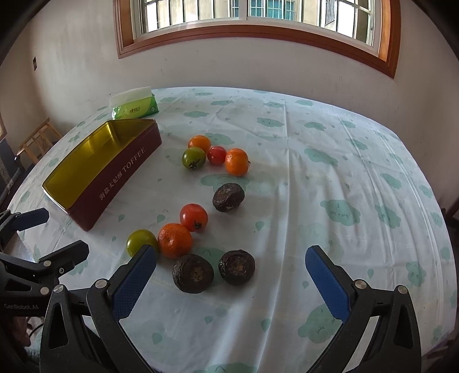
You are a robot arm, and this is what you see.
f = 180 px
[request] How much distance separates the camera from the green tomato at (x=193, y=158) (metres)?
[reply] ~0.25 metres
[request] width check, the green tomato at (x=193, y=158) vs 0.02 metres: is it wider
Write 1 for yes and 0 for no.
[reply] 1
[request] Pick the nearer of the green tissue pack and the red fruit at (x=217, y=153).
[reply] the red fruit
